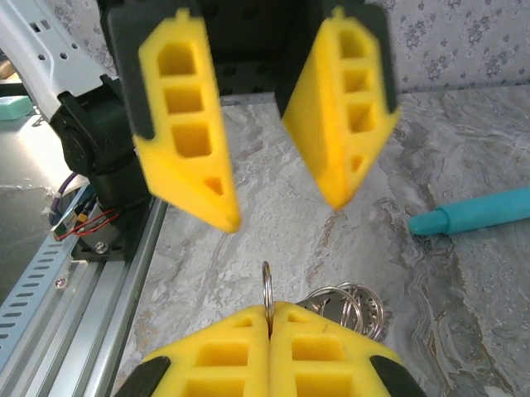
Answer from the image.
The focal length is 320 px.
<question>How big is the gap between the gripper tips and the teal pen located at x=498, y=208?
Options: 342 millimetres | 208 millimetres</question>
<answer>342 millimetres</answer>
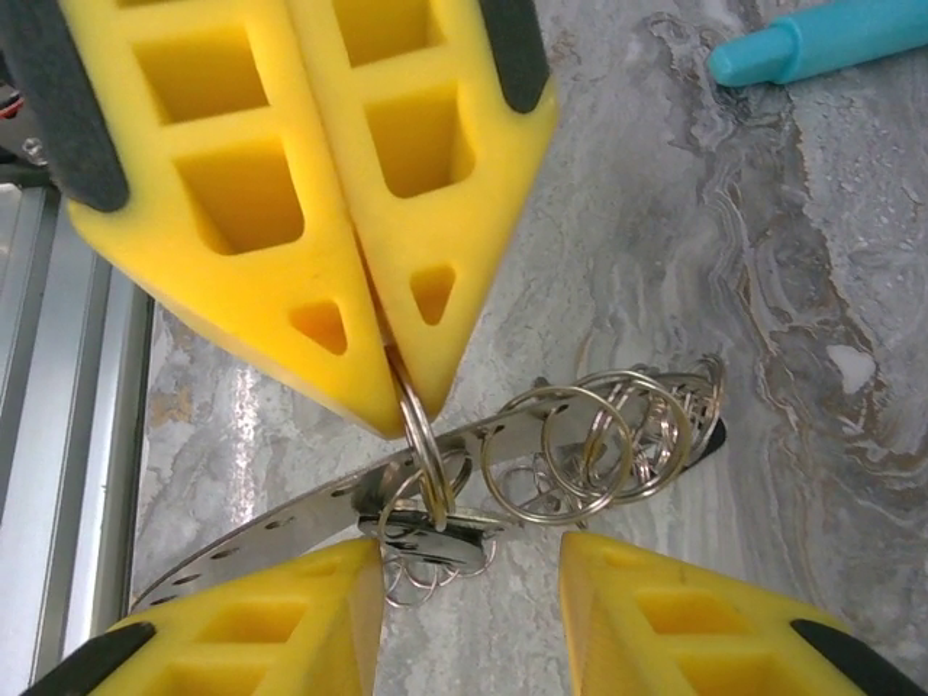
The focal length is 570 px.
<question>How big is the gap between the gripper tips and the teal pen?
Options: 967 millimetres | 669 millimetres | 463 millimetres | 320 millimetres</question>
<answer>320 millimetres</answer>
